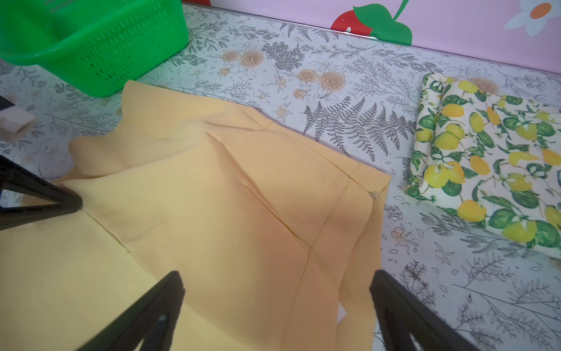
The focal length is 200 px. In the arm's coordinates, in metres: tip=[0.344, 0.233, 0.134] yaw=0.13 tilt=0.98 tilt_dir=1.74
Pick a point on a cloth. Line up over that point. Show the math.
Cloth: at (486, 158)
Where the gripper would land: (284, 287)
Error right in the image ≈ 0.224 m
Error up in the image ≈ 0.118 m
Image right, in the arm's axes = (cos(yaw), sin(yaw)) = (cos(0.13), sin(0.13)) = (0.992, 0.130)
Image up, in the arm's axes = (-sin(yaw), cos(yaw)) = (-0.130, 0.992)
Move = error right × image right + error up × image up = 0.224 × (0.992, 0.130) + 0.118 × (-0.130, 0.992) = (0.207, 0.146) m
Goal = tip + move = (0.344, 0.233) + (0.207, 0.146) = (0.551, 0.379) m
Length of the move = √(0.207² + 0.146²) = 0.253 m
Already lined up (within 0.02 m)? 0.253 ≥ 0.02, so no
